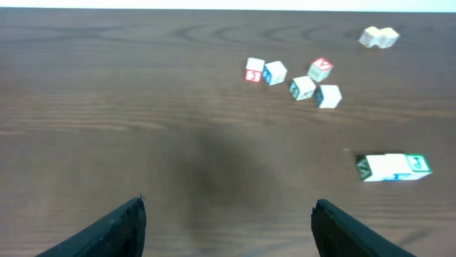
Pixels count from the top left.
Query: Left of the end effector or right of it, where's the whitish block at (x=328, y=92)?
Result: Going by the photo, right.
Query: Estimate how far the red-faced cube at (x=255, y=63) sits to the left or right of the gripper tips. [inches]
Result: That's 1.9 in right.
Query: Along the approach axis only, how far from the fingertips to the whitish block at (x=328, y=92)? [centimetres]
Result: I'd say 31.7 cm.
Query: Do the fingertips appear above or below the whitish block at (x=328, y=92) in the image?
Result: In the image, the fingertips are below the whitish block at (x=328, y=92).
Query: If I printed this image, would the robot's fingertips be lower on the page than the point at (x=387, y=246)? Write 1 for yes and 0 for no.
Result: 0.
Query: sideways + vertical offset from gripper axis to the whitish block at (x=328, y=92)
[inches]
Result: You'd move 6.8 in right and 1.9 in down.
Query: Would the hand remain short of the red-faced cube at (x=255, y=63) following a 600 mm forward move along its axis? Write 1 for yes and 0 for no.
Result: 0
